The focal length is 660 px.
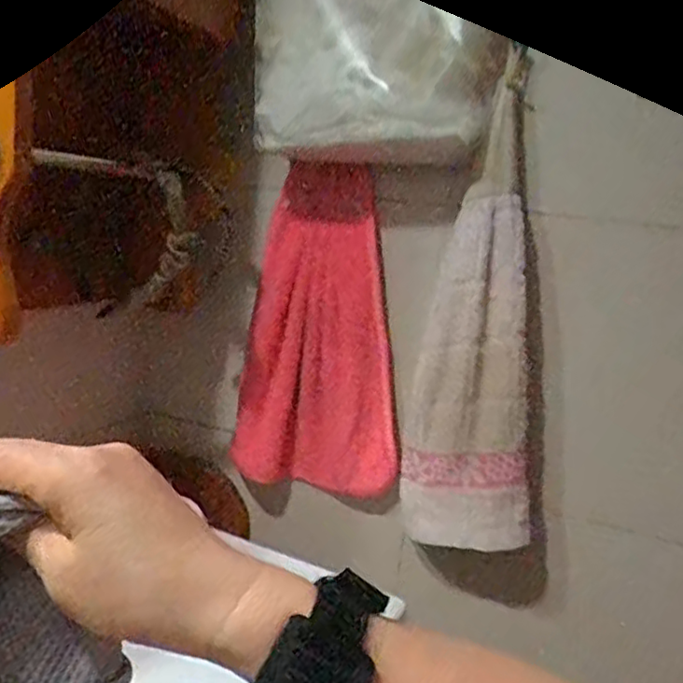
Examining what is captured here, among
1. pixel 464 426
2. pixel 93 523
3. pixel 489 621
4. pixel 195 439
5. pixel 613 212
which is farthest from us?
pixel 195 439

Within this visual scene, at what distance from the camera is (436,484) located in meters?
0.649

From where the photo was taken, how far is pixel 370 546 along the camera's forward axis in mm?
753

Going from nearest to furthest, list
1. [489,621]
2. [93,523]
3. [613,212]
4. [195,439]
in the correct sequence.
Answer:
[93,523] → [613,212] → [489,621] → [195,439]

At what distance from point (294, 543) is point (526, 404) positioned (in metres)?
0.337

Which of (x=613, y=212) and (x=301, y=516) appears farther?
(x=301, y=516)

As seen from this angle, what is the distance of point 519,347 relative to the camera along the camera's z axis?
0.604m

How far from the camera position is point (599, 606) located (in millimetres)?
658

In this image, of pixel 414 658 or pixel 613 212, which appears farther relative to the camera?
pixel 613 212

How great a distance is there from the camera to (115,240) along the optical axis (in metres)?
0.744

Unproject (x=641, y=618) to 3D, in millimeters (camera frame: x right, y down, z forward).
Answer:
(293, 270, 646)

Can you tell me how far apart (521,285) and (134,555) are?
0.472 m

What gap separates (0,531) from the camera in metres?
0.246

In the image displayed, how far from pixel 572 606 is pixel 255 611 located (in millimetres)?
531

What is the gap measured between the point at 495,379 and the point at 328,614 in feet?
1.336

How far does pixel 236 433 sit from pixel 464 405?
29.1 cm

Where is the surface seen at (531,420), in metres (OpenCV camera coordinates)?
(0.179, 0.074, 0.623)

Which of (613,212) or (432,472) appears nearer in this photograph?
(613,212)

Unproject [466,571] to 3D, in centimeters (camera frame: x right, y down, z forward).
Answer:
(13.3, 24.3, 70.0)

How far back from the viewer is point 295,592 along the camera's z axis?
0.834 feet

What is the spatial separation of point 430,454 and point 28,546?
446 mm

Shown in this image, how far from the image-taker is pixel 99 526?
0.785 ft

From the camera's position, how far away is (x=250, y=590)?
0.245 meters
